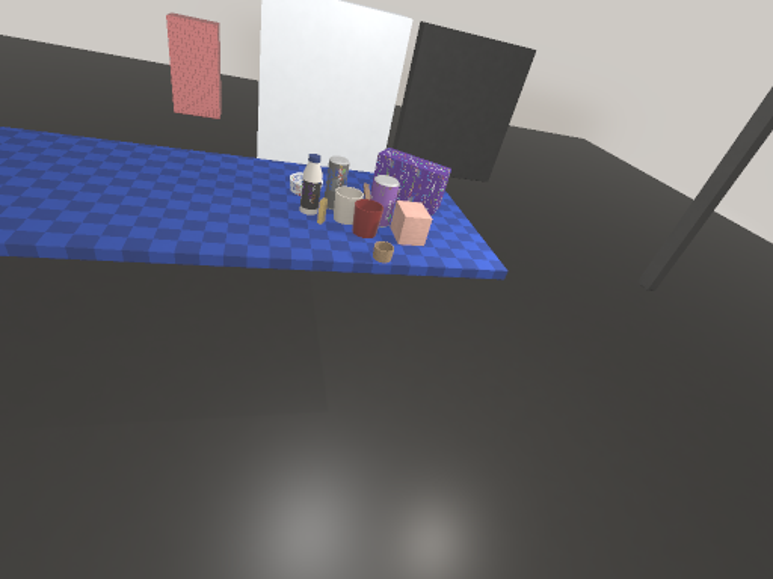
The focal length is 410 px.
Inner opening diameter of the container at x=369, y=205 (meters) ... 0.07 m
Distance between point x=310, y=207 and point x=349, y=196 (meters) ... 0.11 m
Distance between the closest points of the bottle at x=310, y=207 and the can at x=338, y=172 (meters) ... 0.03 m
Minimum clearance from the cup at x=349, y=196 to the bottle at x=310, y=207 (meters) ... 0.04 m
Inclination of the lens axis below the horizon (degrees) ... 35°
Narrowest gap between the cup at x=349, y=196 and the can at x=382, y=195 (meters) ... 0.02 m
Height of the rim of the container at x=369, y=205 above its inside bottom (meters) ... 0.07 m
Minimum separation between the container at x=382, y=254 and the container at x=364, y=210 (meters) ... 0.06 m
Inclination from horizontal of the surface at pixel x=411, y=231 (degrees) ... 90°
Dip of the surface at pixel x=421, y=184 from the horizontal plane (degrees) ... 90°
